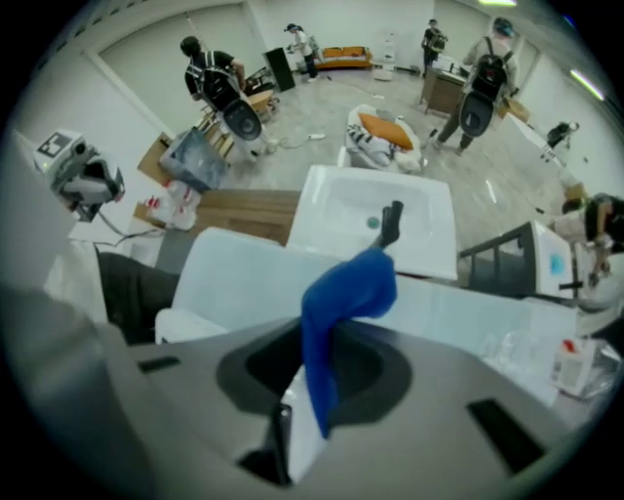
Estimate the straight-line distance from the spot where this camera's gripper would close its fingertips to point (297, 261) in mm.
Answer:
115

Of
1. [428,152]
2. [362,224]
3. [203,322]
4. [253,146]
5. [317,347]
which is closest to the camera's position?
[317,347]

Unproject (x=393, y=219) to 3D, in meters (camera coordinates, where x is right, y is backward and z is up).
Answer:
(0.167, -0.298, 0.056)

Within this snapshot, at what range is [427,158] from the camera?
4.521 ft

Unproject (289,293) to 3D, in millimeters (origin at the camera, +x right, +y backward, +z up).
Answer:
(-41, -204, -71)

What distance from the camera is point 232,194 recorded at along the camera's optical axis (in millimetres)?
1501

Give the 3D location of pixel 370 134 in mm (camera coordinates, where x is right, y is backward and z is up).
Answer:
(458, -1033, 942)

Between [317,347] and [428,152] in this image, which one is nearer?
[317,347]

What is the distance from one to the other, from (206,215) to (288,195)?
103.6 cm

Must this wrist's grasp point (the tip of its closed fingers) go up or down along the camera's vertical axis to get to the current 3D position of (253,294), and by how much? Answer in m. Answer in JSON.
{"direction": "down", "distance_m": 0.025}

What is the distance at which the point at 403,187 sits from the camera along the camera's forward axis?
52.2 centimetres

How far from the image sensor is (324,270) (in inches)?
8.03

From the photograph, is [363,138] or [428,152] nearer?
[363,138]

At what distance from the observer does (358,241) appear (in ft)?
1.601

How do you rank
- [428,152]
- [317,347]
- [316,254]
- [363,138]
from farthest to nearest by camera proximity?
[428,152] → [363,138] → [316,254] → [317,347]

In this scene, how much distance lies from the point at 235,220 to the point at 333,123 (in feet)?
6.280

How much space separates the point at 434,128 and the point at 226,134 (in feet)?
11.268

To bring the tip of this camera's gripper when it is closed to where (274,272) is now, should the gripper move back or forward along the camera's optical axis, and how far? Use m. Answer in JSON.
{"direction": "forward", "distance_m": 0.110}

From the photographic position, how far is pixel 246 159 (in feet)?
6.067

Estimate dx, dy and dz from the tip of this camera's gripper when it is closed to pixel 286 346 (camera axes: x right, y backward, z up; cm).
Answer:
(-1.2, 3.1, -0.7)

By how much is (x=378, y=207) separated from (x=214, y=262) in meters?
0.616

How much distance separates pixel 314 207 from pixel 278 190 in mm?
1037

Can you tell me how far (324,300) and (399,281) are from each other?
0.141 meters

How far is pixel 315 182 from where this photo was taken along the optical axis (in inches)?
22.93

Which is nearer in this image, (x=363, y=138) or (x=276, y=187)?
(x=363, y=138)

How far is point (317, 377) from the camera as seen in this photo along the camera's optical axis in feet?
0.280

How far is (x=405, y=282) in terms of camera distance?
0.179 metres
